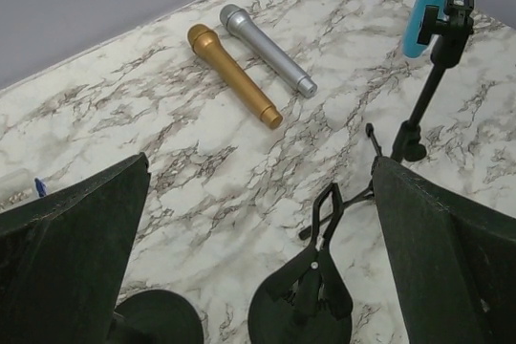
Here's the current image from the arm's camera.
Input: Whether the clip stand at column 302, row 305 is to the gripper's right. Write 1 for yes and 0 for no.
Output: 1
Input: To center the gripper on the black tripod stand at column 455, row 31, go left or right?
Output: Right
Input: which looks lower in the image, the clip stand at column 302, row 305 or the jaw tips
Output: The clip stand at column 302, row 305
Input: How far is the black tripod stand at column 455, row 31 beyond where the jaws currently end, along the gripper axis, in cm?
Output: 13.6cm
